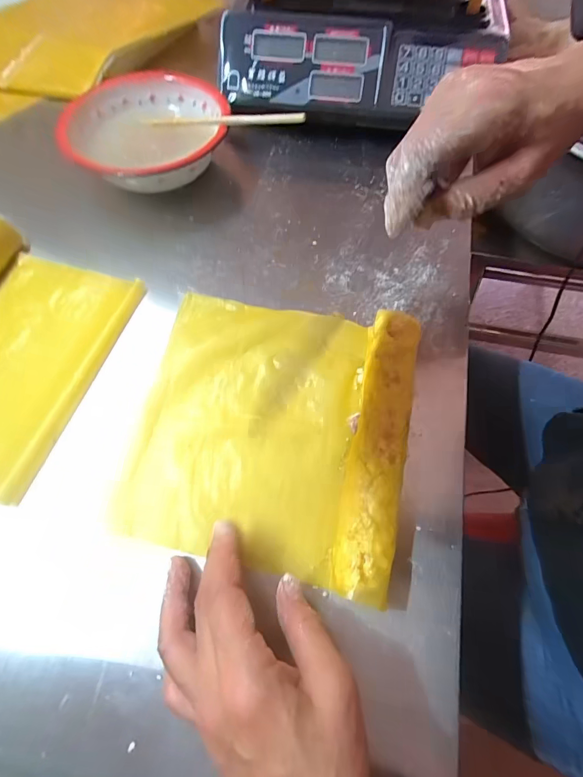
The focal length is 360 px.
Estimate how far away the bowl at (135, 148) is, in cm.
39.0
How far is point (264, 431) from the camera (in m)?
0.253
